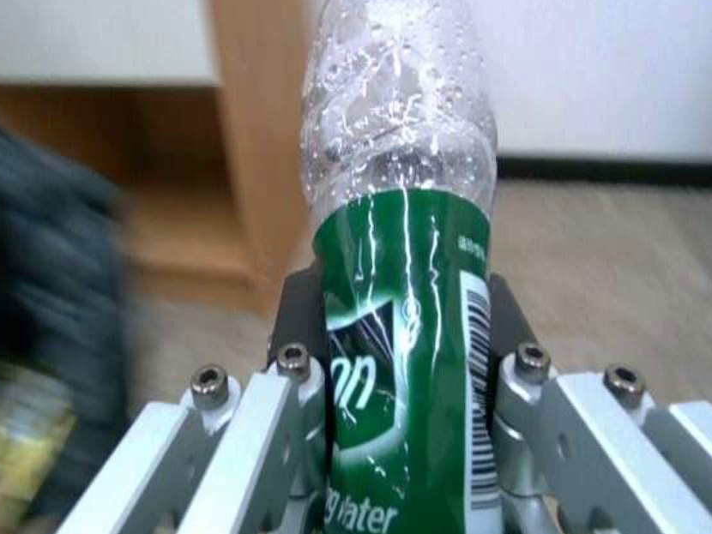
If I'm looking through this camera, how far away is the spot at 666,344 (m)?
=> 0.580 meters
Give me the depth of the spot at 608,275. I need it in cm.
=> 67.9 centimeters
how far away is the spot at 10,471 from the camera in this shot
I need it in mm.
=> 242 millimeters
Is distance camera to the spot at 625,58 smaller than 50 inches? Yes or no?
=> Yes
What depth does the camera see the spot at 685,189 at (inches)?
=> 32.7 inches
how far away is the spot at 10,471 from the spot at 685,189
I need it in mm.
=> 1058 millimeters
